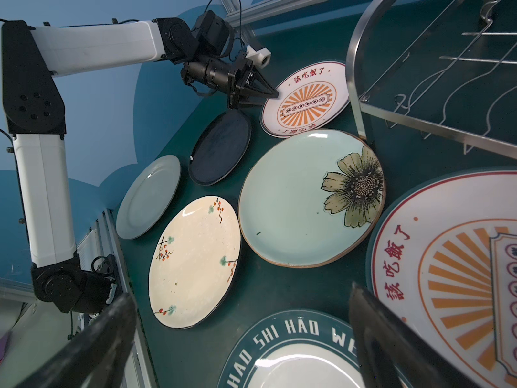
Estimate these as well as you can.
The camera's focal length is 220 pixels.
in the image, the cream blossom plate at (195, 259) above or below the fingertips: above
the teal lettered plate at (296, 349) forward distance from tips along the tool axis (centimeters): 6.1
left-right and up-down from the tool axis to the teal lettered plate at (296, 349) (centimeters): right: 6.2, down: 15.8
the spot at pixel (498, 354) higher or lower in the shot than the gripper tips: lower
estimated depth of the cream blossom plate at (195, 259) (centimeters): 36.8
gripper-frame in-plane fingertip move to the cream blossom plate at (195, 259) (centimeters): left: 6.7, down: 19.4
